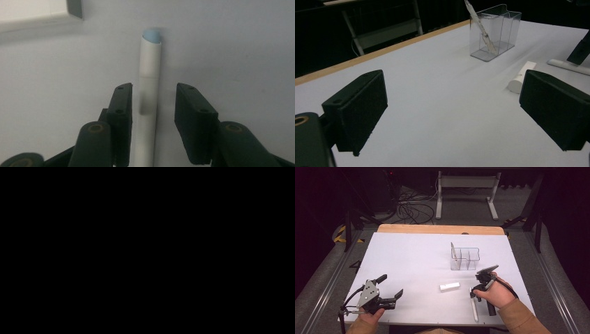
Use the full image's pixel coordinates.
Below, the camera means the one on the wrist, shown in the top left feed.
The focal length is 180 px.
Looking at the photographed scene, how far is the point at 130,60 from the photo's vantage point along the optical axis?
123 mm

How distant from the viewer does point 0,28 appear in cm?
11.8

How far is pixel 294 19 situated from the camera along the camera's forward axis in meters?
0.104

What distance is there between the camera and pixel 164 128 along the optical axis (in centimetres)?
12.4

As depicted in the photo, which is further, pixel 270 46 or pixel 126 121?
pixel 270 46

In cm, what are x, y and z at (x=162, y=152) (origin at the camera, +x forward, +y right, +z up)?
(12.6, 1.0, -4.7)

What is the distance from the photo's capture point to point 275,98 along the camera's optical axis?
4.34 inches

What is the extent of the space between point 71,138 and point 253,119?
12.8 cm

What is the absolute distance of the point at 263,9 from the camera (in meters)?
0.106

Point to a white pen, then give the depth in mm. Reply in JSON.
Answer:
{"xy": [147, 108], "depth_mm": 115}

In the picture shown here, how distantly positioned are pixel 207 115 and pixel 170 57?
57mm

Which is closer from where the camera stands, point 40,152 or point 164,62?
point 164,62

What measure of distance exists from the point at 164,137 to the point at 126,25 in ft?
0.259

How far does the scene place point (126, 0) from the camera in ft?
0.391

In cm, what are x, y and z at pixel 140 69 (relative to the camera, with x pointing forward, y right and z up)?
(11.4, -0.5, 0.9)

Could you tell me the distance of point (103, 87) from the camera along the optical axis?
0.424ft

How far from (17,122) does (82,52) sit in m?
0.087

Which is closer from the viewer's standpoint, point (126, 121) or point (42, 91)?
point (126, 121)
